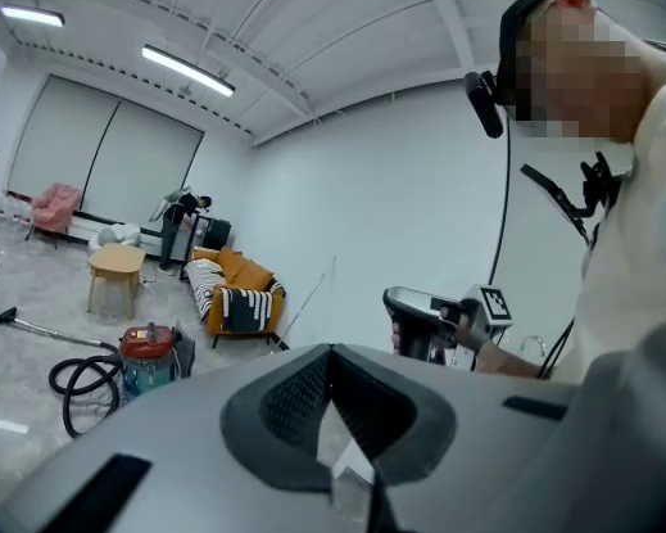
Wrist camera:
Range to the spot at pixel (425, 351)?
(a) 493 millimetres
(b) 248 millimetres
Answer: (b) 248 millimetres
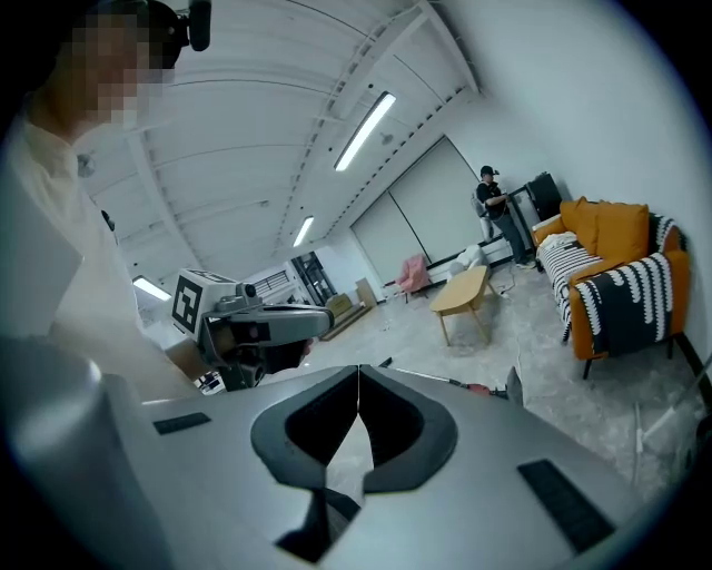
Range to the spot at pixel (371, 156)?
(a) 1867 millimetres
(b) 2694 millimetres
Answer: (b) 2694 millimetres
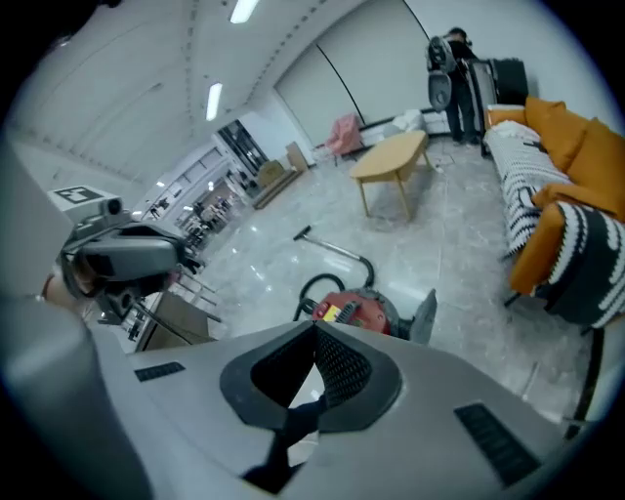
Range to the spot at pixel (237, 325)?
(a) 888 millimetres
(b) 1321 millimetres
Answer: (b) 1321 millimetres
